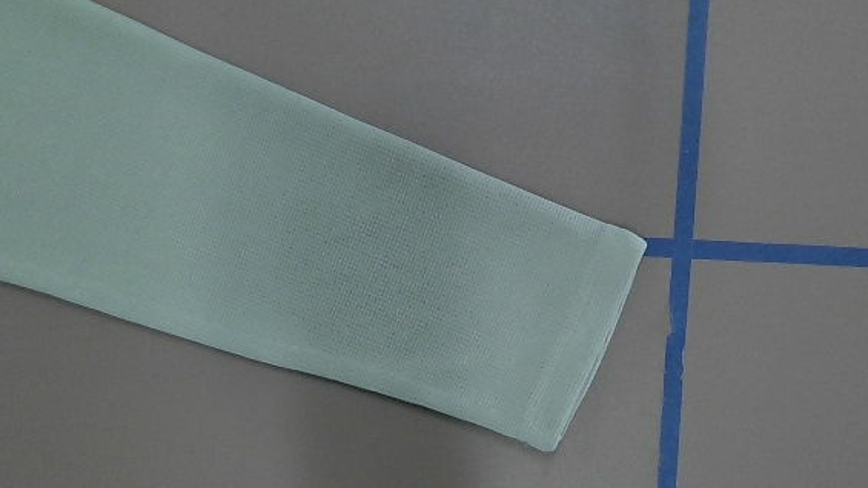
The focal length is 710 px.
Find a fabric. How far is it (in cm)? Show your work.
Position in the image: (186, 198)
Opposite edges: (219, 348), (324, 106)
Size in pixels = √((324 − 219)² + (348 − 106)²) = 264 px
True size ≈ 14.2 cm
Depth = focal length × true size ÷ size in pixels = 710 × 14.2 ÷ 264 = 38.2 cm
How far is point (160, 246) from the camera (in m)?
0.383
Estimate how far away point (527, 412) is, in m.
0.378
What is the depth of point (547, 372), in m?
0.378
